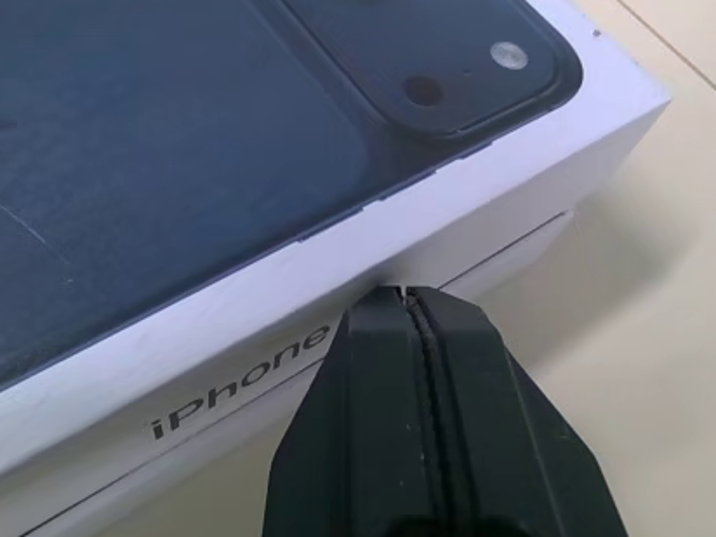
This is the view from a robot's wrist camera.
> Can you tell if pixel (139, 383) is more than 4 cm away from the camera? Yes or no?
Yes
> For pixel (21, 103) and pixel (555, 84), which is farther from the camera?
pixel (555, 84)
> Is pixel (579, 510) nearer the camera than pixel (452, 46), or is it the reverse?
pixel (579, 510)
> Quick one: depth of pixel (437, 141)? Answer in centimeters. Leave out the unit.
10.6
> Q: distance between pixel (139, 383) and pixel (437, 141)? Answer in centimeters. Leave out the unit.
5.7
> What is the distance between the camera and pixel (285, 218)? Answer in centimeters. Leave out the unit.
9.4
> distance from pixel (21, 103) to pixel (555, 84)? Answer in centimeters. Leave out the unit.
8.5
